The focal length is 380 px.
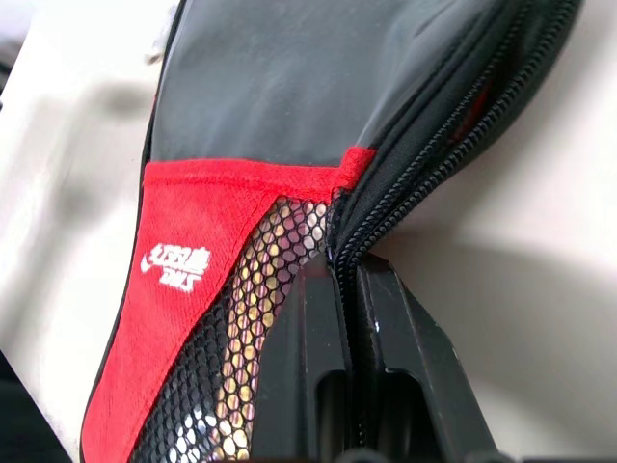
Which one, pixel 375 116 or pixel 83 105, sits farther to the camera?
pixel 83 105

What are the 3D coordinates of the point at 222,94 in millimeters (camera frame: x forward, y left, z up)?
(149, 32, 54)

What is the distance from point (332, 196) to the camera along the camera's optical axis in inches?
3.72

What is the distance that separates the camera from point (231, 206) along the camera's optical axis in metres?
0.12

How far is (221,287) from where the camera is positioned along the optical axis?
11.8 cm

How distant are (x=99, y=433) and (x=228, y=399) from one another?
0.09 meters

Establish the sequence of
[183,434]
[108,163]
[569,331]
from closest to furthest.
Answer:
[569,331]
[183,434]
[108,163]

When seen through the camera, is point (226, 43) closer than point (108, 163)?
Yes

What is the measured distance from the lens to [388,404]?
62 mm

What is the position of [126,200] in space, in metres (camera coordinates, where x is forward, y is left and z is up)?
(0.230, 0.107, 0.019)

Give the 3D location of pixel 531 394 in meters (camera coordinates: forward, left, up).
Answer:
(0.086, -0.052, -0.037)

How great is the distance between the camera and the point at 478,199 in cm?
10.1

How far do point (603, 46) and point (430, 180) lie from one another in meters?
0.06

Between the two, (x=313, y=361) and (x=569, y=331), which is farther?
(x=569, y=331)

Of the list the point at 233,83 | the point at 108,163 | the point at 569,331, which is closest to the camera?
the point at 569,331

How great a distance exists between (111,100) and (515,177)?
286 mm

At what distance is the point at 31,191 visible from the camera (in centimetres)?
33.8

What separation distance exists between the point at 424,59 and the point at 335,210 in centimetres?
3.9

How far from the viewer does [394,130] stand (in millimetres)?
82

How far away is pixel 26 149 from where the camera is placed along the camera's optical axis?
15.09 inches

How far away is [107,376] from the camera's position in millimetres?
167

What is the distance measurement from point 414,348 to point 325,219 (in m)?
0.04

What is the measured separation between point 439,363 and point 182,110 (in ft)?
0.48
